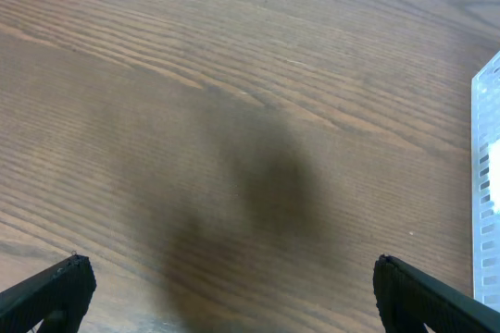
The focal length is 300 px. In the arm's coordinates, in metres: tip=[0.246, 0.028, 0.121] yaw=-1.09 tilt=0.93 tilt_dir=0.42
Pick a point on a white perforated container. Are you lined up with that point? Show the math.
White perforated container: at (498, 82)
Spot straight below the gripper: (211, 298)
Error right in the image ≈ 0.259 m
Error up in the image ≈ 0.185 m
Image right, in the arm's axes = (cos(yaw), sin(yaw)) = (cos(-1.09), sin(-1.09)) = (0.462, -0.887)
Image up, in the arm's axes = (-sin(yaw), cos(yaw)) = (0.887, 0.462)
Move = error right * image right + error up * image up = 0.259 * (0.462, -0.887) + 0.185 * (0.887, 0.462) = (0.284, -0.144) m
New position = tip + move = (0.246, 0.028) + (0.284, -0.144) = (0.530, -0.116) m
Distance to move = sqrt(0.284^2 + (-0.144)^2) = 0.318 m
Lined up (within 0.02 m)? 0.318 >= 0.02, so no
